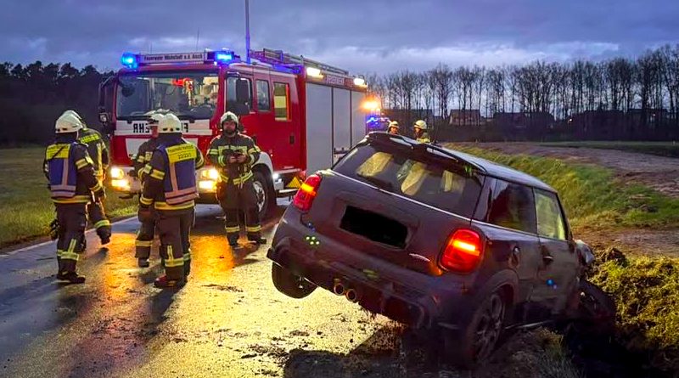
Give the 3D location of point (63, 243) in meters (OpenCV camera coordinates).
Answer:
(-2.82, 0.55, 7.21)

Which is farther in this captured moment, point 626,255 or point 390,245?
point 626,255

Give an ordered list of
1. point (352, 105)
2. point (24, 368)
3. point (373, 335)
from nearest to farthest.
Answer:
point (24, 368), point (373, 335), point (352, 105)

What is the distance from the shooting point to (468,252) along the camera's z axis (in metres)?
4.65

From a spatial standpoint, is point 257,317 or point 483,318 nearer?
point 483,318

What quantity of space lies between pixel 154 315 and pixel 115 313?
349 millimetres

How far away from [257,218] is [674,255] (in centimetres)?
524

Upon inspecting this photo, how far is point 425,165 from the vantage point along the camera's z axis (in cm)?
515

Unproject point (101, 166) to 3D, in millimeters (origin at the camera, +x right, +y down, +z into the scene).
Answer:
(-3148, -292, 9359)

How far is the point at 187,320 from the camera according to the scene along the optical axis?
18.9ft

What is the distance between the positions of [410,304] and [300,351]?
3.01 feet

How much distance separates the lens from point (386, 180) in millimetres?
5188

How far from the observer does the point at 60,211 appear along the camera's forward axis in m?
7.28

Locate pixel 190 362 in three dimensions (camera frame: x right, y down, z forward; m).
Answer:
(-0.99, 1.15, 4.71)

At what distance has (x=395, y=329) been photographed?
5.72m

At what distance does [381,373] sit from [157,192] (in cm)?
334

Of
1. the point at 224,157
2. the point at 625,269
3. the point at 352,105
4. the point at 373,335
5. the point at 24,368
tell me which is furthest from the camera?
the point at 352,105

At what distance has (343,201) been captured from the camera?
518 centimetres

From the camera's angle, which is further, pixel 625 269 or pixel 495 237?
pixel 625 269

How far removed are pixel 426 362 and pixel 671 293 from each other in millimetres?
2890

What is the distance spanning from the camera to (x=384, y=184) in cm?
515

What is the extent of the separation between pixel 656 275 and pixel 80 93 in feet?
251

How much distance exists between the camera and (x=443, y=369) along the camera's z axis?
4.75m
